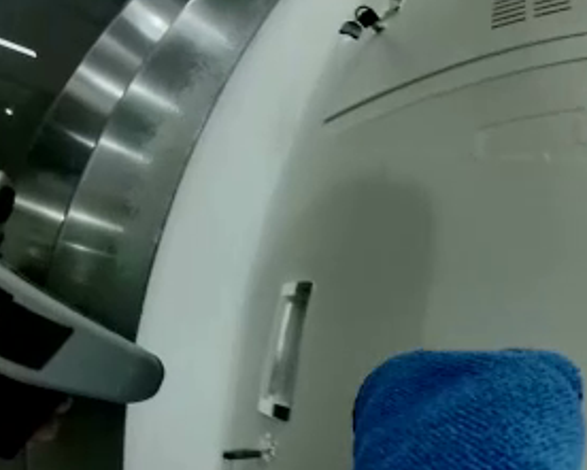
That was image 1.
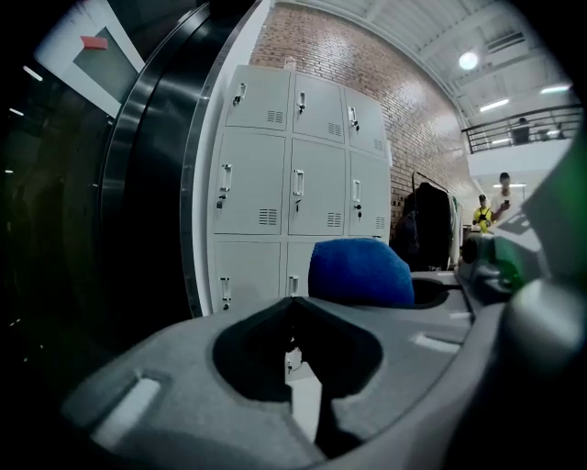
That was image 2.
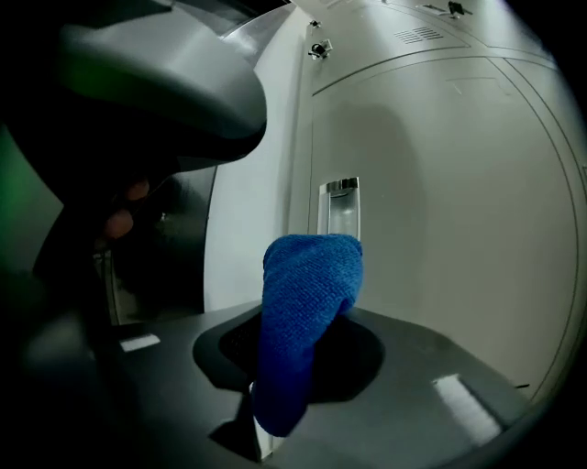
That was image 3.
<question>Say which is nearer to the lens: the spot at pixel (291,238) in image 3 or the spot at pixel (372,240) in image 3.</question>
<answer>the spot at pixel (291,238) in image 3</answer>
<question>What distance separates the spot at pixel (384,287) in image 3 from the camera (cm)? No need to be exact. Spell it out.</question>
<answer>nine centimetres</answer>
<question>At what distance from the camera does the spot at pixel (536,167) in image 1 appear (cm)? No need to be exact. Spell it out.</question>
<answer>fourteen centimetres</answer>
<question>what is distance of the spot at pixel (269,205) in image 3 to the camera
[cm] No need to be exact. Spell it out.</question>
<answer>nineteen centimetres</answer>
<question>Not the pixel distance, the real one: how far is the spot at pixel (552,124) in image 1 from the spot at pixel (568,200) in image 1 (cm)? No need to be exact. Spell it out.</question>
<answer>five centimetres</answer>
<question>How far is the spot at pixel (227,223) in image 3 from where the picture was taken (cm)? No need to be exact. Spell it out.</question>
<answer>fourteen centimetres</answer>
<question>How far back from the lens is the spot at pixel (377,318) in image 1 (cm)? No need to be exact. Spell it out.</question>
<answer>eighteen centimetres</answer>
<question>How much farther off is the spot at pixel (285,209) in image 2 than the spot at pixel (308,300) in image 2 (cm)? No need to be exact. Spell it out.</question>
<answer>forty-six centimetres</answer>
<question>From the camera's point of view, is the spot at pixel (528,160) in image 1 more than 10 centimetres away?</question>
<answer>yes</answer>
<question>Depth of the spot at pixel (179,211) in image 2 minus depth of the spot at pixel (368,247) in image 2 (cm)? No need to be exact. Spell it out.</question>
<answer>twenty-one centimetres</answer>
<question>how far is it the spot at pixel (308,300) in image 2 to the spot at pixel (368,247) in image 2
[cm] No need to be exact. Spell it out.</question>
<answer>six centimetres</answer>
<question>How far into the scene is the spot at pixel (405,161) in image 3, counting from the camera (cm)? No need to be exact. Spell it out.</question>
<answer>nine centimetres</answer>
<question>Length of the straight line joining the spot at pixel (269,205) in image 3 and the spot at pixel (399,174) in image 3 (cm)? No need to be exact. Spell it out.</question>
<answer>sixteen centimetres</answer>
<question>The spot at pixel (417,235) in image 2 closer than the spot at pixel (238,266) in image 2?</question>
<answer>no</answer>
